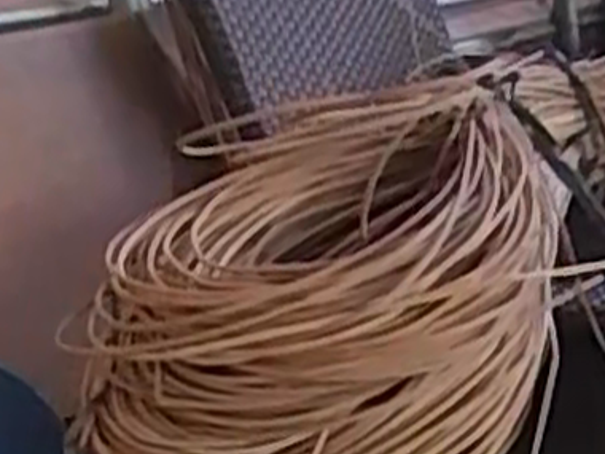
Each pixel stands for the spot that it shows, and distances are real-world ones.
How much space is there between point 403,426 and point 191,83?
0.951 m

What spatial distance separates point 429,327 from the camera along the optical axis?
65.9 cm

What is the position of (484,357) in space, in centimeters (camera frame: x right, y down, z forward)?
(10.3, 7.4, 70.7)

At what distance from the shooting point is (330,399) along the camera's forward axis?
2.157ft

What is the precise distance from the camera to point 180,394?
0.697 meters

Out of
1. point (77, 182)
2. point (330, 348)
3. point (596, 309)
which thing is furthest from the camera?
point (77, 182)

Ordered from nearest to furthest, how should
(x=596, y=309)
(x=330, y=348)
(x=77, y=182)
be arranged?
1. (x=330, y=348)
2. (x=596, y=309)
3. (x=77, y=182)

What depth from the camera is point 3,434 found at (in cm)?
97.6

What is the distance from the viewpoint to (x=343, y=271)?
0.679 meters

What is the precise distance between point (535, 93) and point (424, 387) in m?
0.441

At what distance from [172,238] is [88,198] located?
20.05 inches

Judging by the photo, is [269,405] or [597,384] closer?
[269,405]

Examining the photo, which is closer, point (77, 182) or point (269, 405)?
point (269, 405)

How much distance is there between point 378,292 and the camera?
2.151 feet

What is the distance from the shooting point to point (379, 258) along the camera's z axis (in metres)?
0.675

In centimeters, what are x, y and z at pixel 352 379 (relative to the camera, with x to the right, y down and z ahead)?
(2.6, 8.0, 65.2)

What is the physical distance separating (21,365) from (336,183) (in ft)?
1.109

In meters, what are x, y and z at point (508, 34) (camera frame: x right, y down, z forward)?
(0.384, -0.358, 2.338)

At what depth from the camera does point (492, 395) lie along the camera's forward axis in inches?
28.52

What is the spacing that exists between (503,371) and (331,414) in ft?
0.412

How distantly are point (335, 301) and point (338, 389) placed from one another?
0.046 metres

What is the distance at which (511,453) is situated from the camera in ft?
2.495

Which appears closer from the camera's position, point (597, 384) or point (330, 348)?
point (330, 348)
